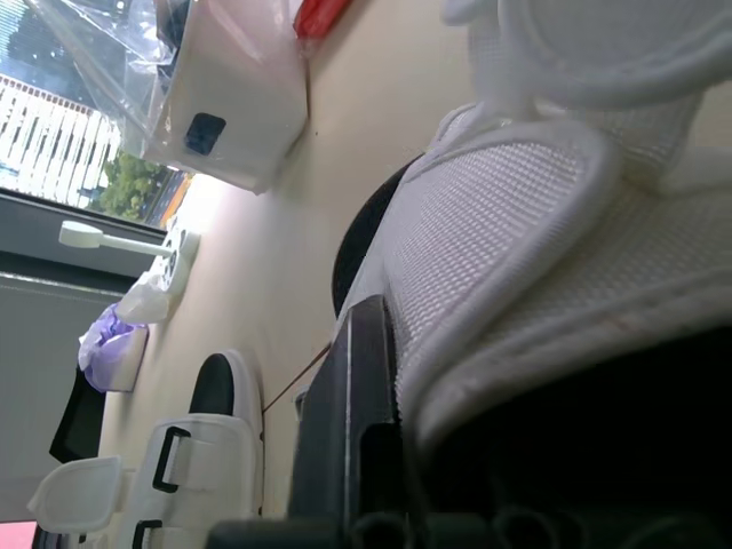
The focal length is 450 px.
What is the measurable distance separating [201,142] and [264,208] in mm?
84

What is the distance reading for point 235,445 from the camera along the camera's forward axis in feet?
0.879

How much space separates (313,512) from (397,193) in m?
0.071

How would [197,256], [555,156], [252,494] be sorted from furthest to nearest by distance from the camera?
[197,256] > [252,494] > [555,156]

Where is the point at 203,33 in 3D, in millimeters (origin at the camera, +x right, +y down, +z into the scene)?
(-117, -174, 315)

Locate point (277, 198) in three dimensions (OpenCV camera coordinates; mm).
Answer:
(-81, -71, 399)

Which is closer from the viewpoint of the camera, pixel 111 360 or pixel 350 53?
pixel 350 53

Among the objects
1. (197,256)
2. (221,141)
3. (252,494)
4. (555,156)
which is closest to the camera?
(555,156)

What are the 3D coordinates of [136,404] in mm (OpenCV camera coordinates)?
(-359, 197, 689)

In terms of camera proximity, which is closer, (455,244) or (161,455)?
(455,244)

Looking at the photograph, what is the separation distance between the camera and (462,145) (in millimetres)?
91

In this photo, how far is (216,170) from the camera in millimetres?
390

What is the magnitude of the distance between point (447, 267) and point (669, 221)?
0.101ft

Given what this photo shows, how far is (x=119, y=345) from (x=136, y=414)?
0.116m

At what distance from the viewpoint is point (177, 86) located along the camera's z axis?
12.71 inches

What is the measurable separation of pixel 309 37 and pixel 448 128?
0.336 m

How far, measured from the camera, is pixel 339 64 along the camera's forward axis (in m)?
0.347

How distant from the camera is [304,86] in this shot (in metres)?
0.378

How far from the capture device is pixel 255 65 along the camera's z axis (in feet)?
1.113

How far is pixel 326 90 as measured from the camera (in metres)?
0.357

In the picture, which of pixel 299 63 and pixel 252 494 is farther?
pixel 299 63

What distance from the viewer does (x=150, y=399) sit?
2.040 ft

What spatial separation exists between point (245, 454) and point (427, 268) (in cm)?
23.8
